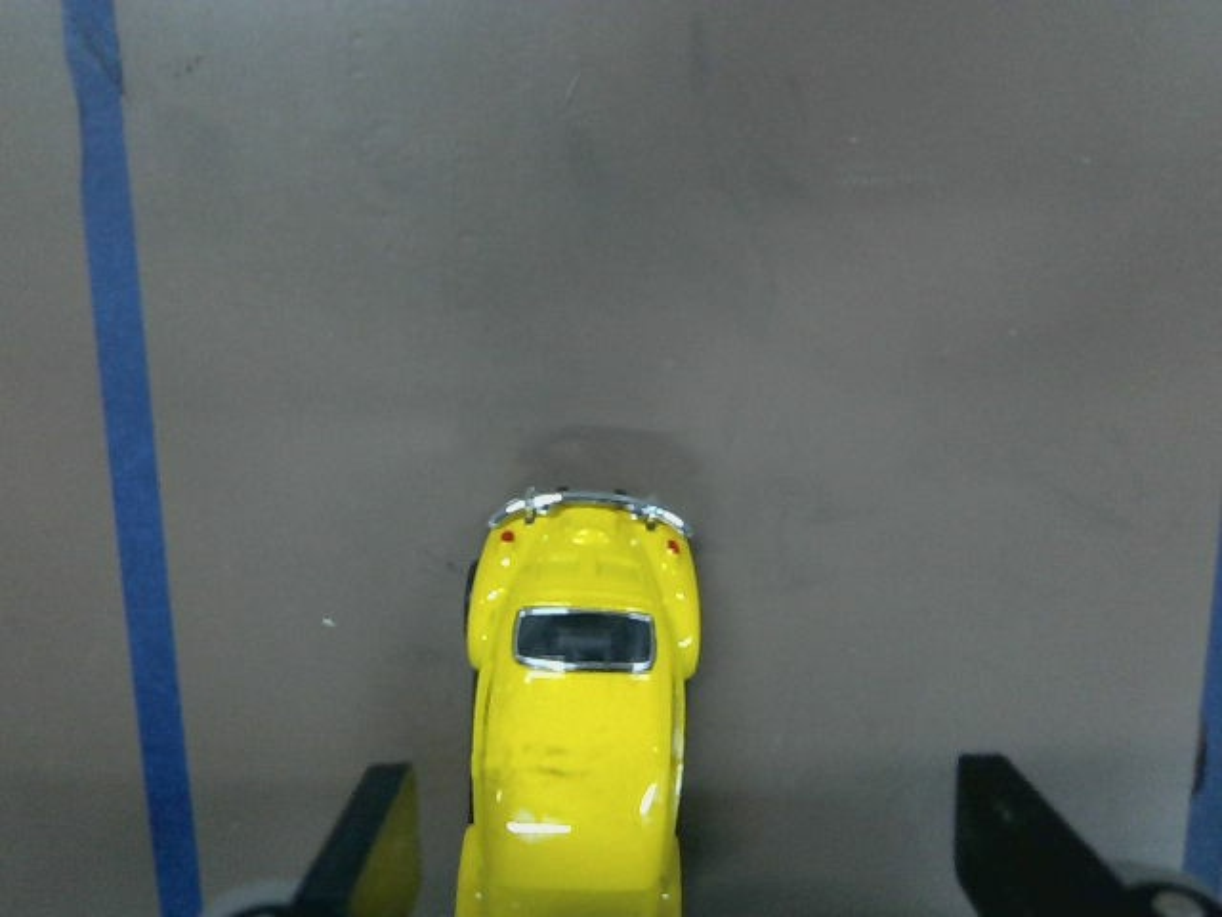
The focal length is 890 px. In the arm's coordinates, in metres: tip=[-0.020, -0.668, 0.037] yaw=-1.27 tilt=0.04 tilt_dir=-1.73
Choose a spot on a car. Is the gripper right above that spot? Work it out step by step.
Car: pixel (583, 597)
Where the gripper would land: (680, 778)
Gap right in the picture ≈ -0.017 m
Gap up in the picture ≈ 0.032 m
Picture right, in the arm's axes = (cos(yaw), sin(yaw)) = (cos(-1.27), sin(-1.27)) = (0.296, -0.955)
Picture up, in the arm's axes = (-sin(yaw), cos(yaw)) = (0.955, 0.296)
Move = gap right * picture right + gap up * picture up = -0.017 * (0.296, -0.955) + 0.032 * (0.955, 0.296) = (0.026, 0.026) m
New position = tip + move = (-0.020, -0.668) + (0.026, 0.026) = (0.006, -0.642) m
Length of the move = sqrt(0.026^2 + 0.026^2) = 0.037 m
Lined up (within 0.02 m)? 0.037 >= 0.02, so no
